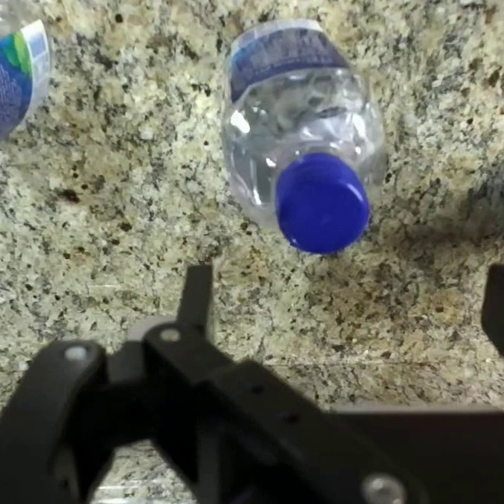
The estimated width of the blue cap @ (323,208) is 0.03 metres.
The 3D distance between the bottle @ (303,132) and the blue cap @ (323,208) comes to 0.04 metres.
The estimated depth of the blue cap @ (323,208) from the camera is 0.18 metres.
